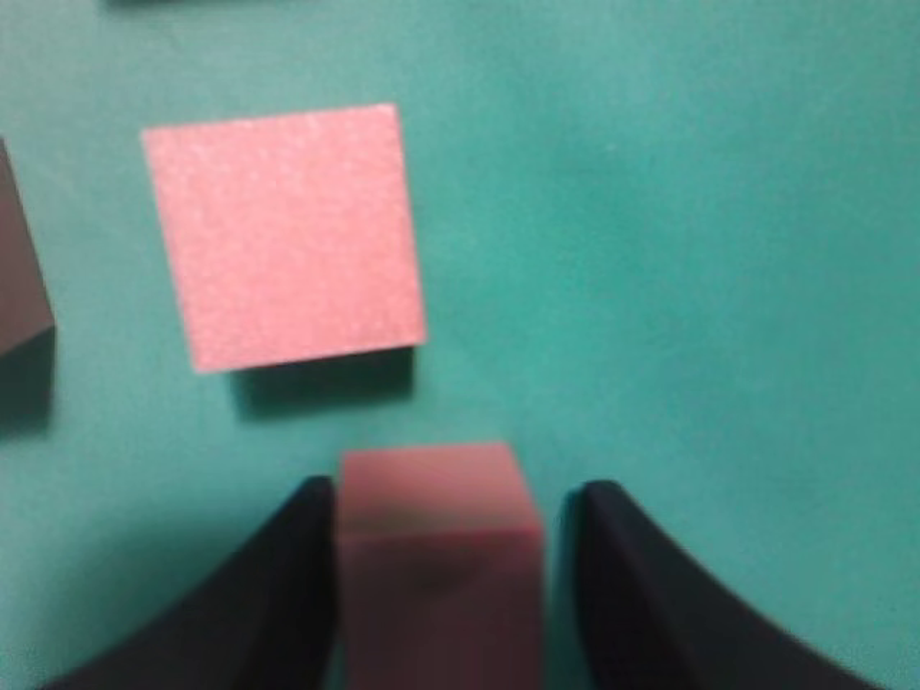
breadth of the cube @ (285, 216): 3 centimeters
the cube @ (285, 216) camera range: 9 centimeters
